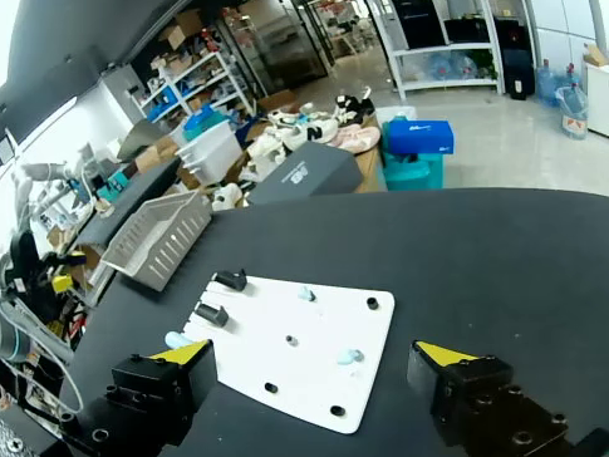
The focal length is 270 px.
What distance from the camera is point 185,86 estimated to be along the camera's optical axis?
3512mm

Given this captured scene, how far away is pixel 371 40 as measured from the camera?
188.77 inches

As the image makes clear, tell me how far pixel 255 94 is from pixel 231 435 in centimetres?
362.8

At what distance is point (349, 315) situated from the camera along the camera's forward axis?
0.279 meters

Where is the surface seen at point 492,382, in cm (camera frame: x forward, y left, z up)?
(5.5, -5.7, -4.6)

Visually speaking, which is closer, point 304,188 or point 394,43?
point 304,188

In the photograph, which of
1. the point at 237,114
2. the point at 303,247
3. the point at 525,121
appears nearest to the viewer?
the point at 303,247

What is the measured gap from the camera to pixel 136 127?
3.442 meters

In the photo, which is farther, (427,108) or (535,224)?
(427,108)

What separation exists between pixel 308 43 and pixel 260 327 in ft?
18.775

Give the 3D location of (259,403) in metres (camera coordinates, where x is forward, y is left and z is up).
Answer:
(0.248, 0.053, -0.196)

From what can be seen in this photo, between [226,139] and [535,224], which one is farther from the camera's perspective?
[226,139]

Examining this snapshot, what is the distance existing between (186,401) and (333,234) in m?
0.340

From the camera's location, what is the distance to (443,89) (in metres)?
2.471

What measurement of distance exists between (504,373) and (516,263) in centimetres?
25.4

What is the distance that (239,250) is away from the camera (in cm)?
46.8

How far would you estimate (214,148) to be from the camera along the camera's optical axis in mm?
1760

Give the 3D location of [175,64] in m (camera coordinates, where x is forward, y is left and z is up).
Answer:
(3.043, 1.918, 2.462)

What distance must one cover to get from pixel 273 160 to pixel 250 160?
0.912 m

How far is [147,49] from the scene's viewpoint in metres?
3.373

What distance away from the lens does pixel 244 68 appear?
286.0 cm

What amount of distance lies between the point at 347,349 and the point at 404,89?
3.082m

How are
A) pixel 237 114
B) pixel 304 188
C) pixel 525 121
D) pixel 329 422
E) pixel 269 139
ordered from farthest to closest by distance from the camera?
pixel 237 114
pixel 525 121
pixel 269 139
pixel 304 188
pixel 329 422
